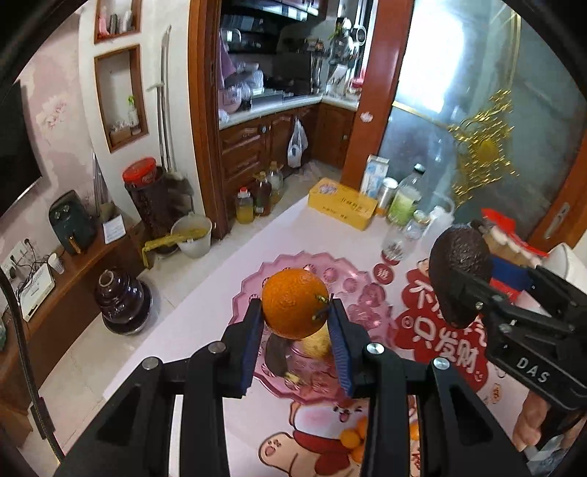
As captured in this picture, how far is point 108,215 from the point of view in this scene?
1.014 meters

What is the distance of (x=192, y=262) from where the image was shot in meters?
1.335

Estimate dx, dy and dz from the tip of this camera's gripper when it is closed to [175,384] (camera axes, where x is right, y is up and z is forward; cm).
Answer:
(-4.3, -1.5, -6.6)

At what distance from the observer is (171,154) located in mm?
1142

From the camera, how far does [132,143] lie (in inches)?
38.47

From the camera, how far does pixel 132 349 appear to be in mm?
908

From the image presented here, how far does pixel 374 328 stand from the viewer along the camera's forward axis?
36.6cm

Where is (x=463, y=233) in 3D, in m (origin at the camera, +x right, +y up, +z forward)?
(0.122, 0.011, 0.126)

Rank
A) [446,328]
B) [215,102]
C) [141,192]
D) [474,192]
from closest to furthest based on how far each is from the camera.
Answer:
1. [446,328]
2. [474,192]
3. [215,102]
4. [141,192]

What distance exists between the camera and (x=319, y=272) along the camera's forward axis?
1.438ft

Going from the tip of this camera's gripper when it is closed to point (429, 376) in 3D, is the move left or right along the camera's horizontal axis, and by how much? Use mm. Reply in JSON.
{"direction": "right", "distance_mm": 50}

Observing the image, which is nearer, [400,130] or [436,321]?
[436,321]

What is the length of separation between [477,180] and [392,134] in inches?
11.55

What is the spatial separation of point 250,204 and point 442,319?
1368 mm

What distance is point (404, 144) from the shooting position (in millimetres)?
558

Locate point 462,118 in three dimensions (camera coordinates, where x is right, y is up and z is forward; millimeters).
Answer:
(463, 354, 401)

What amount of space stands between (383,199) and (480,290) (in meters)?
0.551

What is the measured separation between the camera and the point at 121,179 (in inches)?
41.05

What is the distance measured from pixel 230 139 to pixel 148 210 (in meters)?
0.631

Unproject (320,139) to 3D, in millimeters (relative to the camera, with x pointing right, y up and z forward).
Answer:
(278, 1085, 2045)

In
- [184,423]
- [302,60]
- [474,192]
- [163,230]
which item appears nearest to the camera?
[184,423]

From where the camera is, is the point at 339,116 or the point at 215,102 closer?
the point at 215,102

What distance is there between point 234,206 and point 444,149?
52.06 inches

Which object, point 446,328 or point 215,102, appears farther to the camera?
point 215,102

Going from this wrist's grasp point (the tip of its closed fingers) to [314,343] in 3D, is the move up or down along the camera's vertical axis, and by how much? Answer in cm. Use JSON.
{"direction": "down", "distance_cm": 10.9}

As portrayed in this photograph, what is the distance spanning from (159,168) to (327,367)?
4.131 ft

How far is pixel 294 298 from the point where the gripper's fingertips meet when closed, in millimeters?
24
